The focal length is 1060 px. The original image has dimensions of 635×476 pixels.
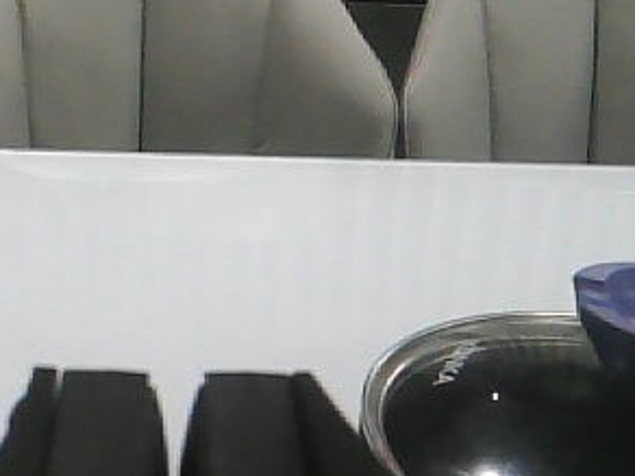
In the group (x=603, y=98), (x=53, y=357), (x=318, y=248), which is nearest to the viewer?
(x=53, y=357)

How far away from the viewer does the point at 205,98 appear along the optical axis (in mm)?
1135

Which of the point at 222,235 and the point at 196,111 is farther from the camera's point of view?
the point at 196,111

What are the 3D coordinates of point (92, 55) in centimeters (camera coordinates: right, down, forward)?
(-23.7, -19.4, 110.6)

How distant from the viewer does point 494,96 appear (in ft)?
3.90

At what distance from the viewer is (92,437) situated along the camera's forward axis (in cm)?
9.8

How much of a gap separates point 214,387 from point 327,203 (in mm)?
687

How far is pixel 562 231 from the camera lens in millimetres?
788

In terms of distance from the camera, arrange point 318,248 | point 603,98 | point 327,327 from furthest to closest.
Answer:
point 603,98 > point 318,248 > point 327,327

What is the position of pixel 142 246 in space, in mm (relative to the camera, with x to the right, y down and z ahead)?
(-114, 6, 693)

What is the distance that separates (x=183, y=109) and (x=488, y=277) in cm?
53.3

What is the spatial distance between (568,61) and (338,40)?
0.28 meters

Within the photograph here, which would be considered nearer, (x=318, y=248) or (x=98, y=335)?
(x=98, y=335)

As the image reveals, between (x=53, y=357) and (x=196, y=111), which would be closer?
(x=53, y=357)

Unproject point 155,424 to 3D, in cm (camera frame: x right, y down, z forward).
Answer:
(-1.6, 1.8, 10.3)

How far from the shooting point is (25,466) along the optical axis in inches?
3.69

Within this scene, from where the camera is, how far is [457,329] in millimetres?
417

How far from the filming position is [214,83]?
3.712 ft

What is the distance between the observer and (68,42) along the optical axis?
1.09 m

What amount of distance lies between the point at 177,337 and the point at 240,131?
1.913 ft

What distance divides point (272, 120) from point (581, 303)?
2.648 ft

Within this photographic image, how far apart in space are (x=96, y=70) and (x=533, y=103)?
1.570 feet

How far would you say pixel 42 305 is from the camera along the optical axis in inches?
23.57
